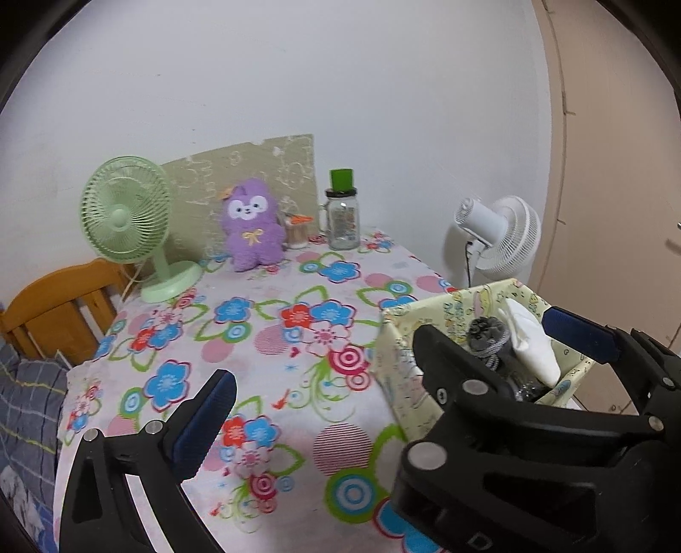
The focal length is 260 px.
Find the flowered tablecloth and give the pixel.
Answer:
[263, 331]

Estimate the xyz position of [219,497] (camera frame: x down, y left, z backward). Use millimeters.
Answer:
(191, 117, -174)

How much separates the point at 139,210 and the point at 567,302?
4.967 feet

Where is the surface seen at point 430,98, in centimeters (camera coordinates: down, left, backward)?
(-59.9, -26.2, -59.1)

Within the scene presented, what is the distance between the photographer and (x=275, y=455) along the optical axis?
22.0 centimetres

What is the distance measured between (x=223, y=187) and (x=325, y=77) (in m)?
0.392

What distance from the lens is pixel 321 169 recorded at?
63.3 centimetres

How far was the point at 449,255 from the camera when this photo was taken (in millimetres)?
918

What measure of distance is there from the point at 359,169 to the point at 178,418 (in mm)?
718

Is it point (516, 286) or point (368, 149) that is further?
point (368, 149)

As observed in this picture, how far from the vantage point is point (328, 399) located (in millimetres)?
278

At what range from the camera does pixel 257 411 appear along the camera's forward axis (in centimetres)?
26.6

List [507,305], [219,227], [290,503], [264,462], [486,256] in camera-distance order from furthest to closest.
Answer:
[486,256]
[219,227]
[507,305]
[264,462]
[290,503]

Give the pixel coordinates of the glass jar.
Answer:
(343, 220)

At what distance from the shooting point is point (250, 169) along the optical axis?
1.883 ft

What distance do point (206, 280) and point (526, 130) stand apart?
127.0 cm

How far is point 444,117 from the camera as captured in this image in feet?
2.083

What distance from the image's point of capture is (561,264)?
888 mm

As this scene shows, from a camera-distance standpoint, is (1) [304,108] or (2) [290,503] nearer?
(2) [290,503]
